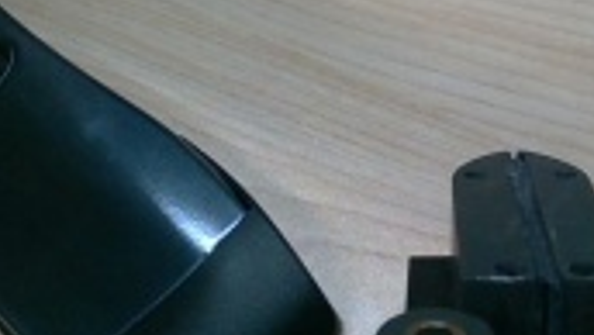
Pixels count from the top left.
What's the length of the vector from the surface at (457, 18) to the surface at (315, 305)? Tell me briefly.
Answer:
Around 83 mm.
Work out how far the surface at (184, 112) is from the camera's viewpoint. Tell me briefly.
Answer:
That's 189 mm.
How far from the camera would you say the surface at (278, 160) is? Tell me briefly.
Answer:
Approximately 172 mm.
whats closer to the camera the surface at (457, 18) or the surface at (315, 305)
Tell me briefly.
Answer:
Should be the surface at (315, 305).
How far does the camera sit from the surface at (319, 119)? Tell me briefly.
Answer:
The camera is 176 mm from the surface at (319, 119).
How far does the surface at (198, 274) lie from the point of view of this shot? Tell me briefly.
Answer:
Looks like 143 mm.
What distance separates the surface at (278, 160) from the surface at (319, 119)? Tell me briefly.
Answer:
It comes to 14 mm.
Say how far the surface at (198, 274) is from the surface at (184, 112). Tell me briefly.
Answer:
They're about 56 mm apart.
